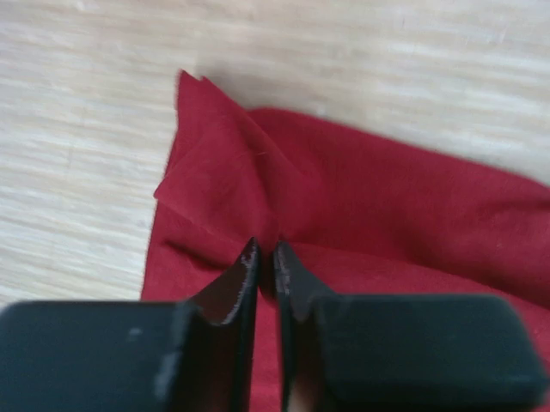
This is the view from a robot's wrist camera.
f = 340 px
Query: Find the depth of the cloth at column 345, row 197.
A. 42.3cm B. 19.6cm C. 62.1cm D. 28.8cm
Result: B
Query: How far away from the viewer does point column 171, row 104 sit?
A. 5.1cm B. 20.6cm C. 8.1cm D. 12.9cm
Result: B
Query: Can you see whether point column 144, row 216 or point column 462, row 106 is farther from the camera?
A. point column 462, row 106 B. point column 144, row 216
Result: B
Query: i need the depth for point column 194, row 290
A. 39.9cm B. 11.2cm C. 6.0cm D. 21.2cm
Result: D
